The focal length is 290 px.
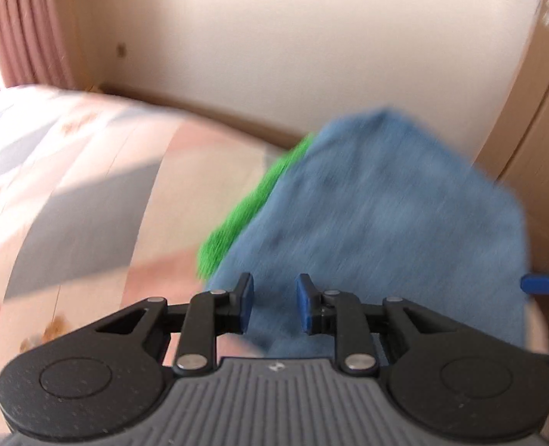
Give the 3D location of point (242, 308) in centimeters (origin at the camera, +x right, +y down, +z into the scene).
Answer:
(-1.2, 3.2, 10.7)

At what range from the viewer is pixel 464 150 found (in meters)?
1.03

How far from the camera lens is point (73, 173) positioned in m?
0.27

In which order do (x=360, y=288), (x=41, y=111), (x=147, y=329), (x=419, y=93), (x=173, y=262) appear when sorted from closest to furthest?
(x=147, y=329), (x=360, y=288), (x=173, y=262), (x=41, y=111), (x=419, y=93)

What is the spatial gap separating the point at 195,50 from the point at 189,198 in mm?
1250

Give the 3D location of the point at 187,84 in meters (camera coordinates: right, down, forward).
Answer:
(-0.458, -0.723, 1.360)

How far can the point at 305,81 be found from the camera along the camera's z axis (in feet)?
3.75

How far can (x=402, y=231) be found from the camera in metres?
0.22

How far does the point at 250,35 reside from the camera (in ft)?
3.44

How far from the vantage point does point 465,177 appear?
0.832ft

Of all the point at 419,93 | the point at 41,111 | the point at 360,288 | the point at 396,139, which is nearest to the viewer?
the point at 360,288

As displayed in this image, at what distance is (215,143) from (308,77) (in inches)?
38.77

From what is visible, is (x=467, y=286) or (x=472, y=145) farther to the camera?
(x=472, y=145)

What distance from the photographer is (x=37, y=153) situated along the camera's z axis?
28.8 cm

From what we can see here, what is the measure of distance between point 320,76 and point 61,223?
3.719ft

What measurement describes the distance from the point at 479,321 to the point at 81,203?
1.181 feet

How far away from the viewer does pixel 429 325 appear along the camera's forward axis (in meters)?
0.08

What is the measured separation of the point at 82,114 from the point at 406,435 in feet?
1.60

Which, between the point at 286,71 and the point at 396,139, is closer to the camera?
the point at 396,139

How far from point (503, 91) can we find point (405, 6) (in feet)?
1.59

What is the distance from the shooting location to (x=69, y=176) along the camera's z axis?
10.33 inches

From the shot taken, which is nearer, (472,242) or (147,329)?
(147,329)

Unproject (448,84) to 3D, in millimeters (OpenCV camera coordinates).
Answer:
(660, -521, 874)
